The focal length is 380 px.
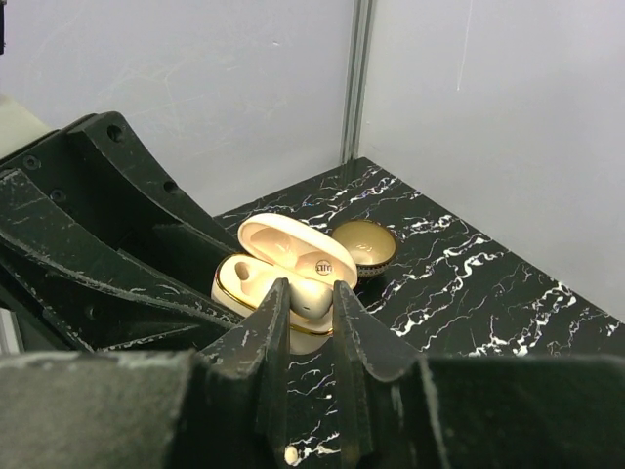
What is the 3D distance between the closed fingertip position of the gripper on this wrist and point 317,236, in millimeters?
21

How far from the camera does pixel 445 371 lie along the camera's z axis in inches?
1.29

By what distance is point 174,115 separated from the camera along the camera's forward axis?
627mm

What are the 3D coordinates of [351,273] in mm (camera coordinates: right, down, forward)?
(14, 14, 156)

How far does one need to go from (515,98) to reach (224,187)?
538 mm

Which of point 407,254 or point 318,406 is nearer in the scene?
point 318,406

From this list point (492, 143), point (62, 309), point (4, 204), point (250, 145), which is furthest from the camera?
point (250, 145)

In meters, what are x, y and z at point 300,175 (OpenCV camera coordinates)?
(-0.036, -0.142, 0.863)

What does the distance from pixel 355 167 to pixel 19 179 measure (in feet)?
2.630

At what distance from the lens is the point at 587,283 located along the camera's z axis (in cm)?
61.8

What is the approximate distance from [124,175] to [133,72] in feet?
1.596

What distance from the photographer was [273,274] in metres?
0.157

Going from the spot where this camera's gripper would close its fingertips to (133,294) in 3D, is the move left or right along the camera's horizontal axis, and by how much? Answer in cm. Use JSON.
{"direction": "left", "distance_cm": 6.6}

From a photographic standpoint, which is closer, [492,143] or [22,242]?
[22,242]

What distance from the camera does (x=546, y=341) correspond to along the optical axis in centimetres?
56.4

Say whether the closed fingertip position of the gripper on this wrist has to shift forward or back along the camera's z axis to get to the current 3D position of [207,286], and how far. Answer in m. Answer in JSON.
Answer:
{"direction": "forward", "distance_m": 0.039}

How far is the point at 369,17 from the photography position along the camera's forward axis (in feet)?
2.386

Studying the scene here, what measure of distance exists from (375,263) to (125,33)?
0.493 metres

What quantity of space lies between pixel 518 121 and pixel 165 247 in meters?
0.600

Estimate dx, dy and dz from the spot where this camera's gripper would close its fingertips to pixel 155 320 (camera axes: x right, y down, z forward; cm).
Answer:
(-6.4, 1.4, 0.7)

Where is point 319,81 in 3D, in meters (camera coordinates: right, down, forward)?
(0.007, -0.317, 0.770)

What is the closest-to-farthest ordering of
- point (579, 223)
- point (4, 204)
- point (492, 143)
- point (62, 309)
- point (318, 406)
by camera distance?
point (4, 204) → point (62, 309) → point (318, 406) → point (579, 223) → point (492, 143)

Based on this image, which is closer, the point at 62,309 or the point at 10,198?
the point at 10,198

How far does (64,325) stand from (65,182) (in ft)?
0.190

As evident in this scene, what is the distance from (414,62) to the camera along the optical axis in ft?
2.308

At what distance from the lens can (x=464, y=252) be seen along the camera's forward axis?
2.285 ft

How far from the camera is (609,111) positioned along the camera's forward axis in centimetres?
49.7
